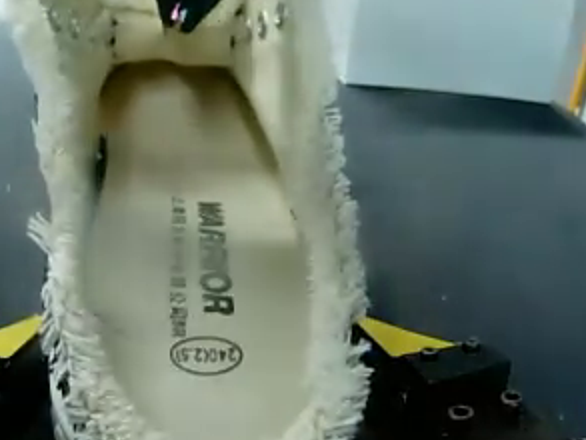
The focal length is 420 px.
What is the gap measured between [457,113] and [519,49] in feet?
0.443

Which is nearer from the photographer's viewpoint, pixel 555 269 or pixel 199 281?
pixel 199 281

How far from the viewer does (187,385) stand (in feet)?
0.319

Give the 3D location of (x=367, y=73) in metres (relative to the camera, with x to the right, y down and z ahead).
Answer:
(0.067, -0.123, 0.345)

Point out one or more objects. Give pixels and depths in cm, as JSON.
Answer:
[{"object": "insole", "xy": [203, 241], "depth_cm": 13.3}]

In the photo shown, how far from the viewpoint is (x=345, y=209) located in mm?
102

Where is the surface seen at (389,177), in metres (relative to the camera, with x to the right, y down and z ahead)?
(0.054, -0.023, 0.232)

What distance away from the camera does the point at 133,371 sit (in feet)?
0.315

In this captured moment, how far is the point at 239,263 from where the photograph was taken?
0.423ft

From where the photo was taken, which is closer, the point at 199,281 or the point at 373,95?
the point at 199,281

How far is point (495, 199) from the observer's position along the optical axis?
0.759 feet

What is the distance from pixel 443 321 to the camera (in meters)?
0.152

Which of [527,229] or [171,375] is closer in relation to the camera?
[171,375]

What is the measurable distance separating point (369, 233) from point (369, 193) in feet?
0.107

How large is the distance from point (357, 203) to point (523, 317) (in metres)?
0.097

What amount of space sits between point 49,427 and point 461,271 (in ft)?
0.539

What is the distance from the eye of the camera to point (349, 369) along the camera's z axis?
3.50 inches

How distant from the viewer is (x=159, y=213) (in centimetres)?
13.7
